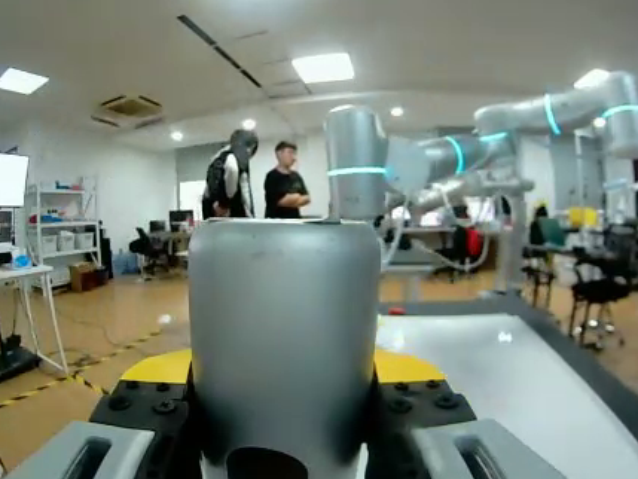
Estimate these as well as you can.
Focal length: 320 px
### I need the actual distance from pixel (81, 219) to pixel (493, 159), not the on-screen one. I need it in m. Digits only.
5.08

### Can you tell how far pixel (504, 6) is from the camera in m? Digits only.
1.73

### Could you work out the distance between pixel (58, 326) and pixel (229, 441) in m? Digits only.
3.28

